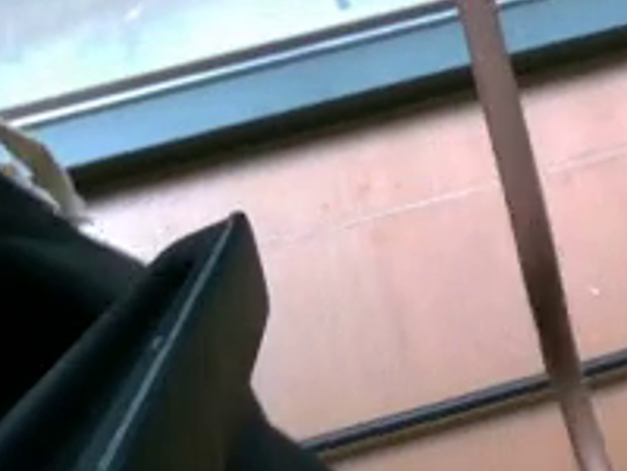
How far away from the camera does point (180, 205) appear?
1272 mm

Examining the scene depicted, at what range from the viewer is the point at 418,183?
1.217 m

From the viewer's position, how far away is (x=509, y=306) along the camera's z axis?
44.97 inches

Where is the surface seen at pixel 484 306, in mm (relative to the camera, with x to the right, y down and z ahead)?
(192, 80, 1141)

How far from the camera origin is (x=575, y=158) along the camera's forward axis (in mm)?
1172

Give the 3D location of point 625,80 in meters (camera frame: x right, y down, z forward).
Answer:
(0.372, -0.188, 1.195)

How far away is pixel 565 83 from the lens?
1211 mm

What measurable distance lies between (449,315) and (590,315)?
15.8cm

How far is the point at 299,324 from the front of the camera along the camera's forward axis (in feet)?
3.879

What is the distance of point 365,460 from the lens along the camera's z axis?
1.105 meters

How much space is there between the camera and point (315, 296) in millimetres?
1191

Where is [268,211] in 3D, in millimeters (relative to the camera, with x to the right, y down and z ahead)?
(-46, -25, 1250)

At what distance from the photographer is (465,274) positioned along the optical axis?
1.161 meters
